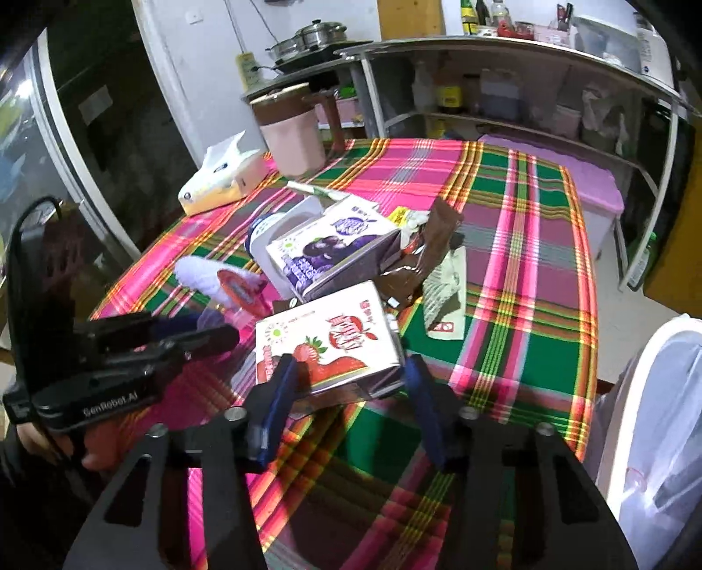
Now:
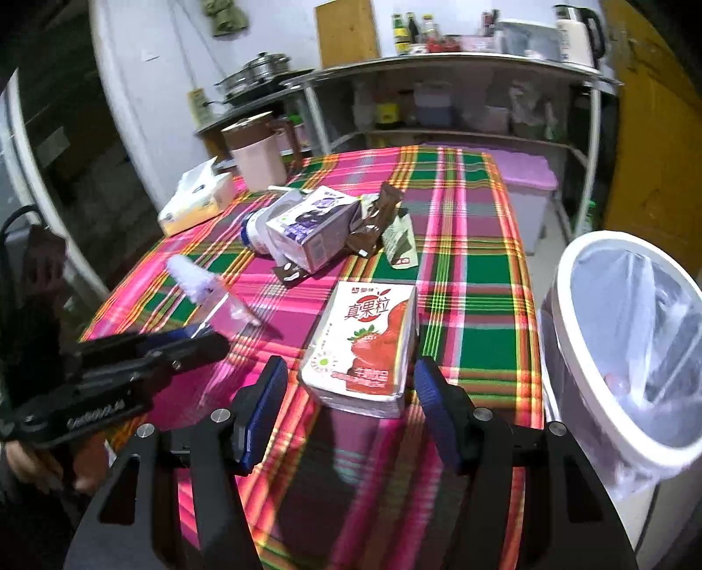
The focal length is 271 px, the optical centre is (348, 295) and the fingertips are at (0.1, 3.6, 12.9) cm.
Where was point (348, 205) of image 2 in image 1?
[380, 237]
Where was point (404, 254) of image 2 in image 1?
[448, 316]
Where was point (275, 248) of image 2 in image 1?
[280, 278]
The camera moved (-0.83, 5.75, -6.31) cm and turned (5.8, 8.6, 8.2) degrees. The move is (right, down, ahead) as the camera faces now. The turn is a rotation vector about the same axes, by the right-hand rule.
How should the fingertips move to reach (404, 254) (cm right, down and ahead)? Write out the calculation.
Match in image 1: (448, 316)
Lens distortion: small
Without the rotation = (448, 316) rotated by (-5.8, -8.6, -8.2) degrees = (409, 331)
Disparity in y = 331 - 254 = 77 px
Pixels from centre = 331 - 295 = 36 px
Depth = (focal length * move down - pixels from centre * move ahead) / disparity = (271 * 5.75 - 36 * (-6.31)) / 77 = (1558.25 - (-227.16)) / 77 = 1785.41 / 77 = 23.2 cm
Right of the camera = (x - centre x) * depth / focal length = (404 - 348) * 23.2 / 271 = 4.8 cm
Down from the camera = (y - centre y) * depth / focal length = (254 - 295) * 23.2 / 271 = -3.5 cm
From the fingertips = (right, down, depth) - fingertips = (4.8, -3.5, 23.2) - (0.1, 3.6, 12.9) = (4.7, -7.1, 10.3) cm
If I closed now, would that point be between the fingertips? no
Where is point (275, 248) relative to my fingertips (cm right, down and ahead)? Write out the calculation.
Match in image 1: (280, 278)
Lens distortion: small
Without the rotation = (280, 278) rotated by (-5.8, -8.6, -8.2) degrees = (235, 319)
Disparity in y = 319 - 248 = 71 px
Pixels from centre = 319 - 295 = 24 px
Depth = (focal length * move down - pixels from centre * move ahead) / disparity = (271 * 5.75 - 24 * (-6.31)) / 71 = (1558.25 - (-151.44)) / 71 = 1709.69 / 71 = 24.1 cm
Right of the camera ≈ -6.8 cm
Down from the camera ≈ -4.3 cm
From the fingertips = (right, down, depth) - fingertips = (-6.8, -4.3, 24.1) - (0.1, 3.6, 12.9) = (-6.9, -7.9, 11.2) cm
If I closed now, would that point be between the fingertips? no
